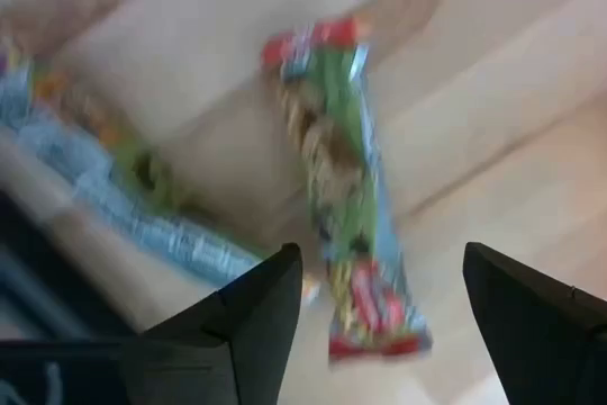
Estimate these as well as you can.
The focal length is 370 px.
If the image is rotated 180 degrees, which side of the green-and-red bar near 342,179 does the light blue bar near 134,203 end up on: right or left?
Answer: right
Taking error as where the robot ended minus where it should be, in image x increasing rightward: if it should be at the green-and-red bar near 342,179 but ended at the light blue bar near 134,203, is the error positive or negative?
Answer: negative
